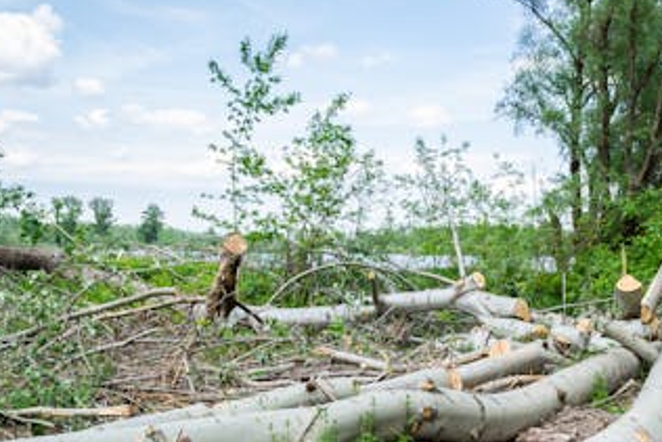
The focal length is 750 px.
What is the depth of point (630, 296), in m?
5.836
